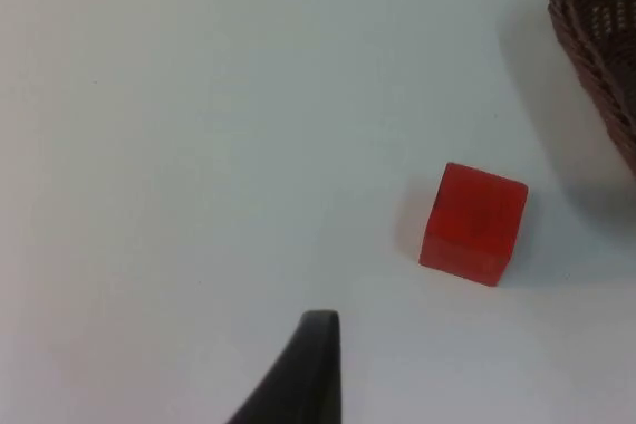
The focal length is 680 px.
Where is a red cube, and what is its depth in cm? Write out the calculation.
Pixel: (475, 217)
Opposite edges: (458, 275), (489, 175)
Size in the image = √((489 − 458)² + (275 − 175)²) = 105 px
Physical size ≈ 6.4 cm
Depth = focal length × physical size ÷ size in the image = 680 × 6.4 ÷ 105 = 41.4 cm
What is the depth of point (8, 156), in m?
0.464
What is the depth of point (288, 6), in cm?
53.2
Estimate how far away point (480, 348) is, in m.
0.398
